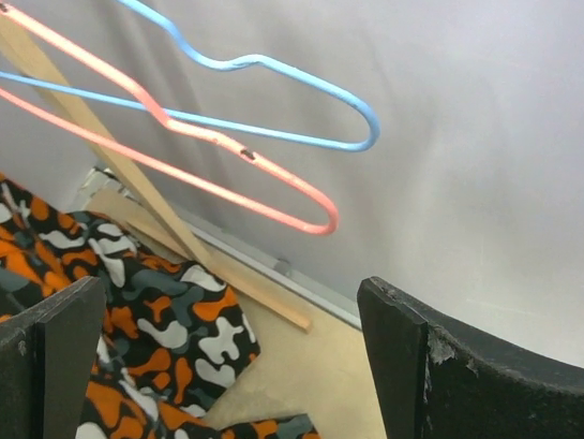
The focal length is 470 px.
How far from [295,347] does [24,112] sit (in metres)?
0.426

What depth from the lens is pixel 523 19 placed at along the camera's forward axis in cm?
19.3

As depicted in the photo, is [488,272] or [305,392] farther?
[305,392]

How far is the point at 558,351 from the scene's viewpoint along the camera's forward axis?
384mm

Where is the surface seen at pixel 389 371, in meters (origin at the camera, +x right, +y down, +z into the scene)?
(0.025, 0.040, 0.123)

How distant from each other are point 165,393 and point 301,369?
0.142 metres

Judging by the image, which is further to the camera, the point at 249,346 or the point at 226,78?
the point at 249,346

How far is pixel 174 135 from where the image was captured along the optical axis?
1.468 feet

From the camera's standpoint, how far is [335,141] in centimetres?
31.6

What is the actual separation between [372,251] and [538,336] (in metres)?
0.145

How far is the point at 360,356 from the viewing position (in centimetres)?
47.8

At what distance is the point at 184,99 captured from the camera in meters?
0.371

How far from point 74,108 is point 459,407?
244mm

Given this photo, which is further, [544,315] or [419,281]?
[419,281]

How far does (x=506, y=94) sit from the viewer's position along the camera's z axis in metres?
0.226

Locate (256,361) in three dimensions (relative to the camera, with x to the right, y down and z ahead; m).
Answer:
(-0.038, 0.149, 0.484)

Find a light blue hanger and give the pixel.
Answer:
[287,69]

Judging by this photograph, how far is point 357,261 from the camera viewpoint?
1.521 ft
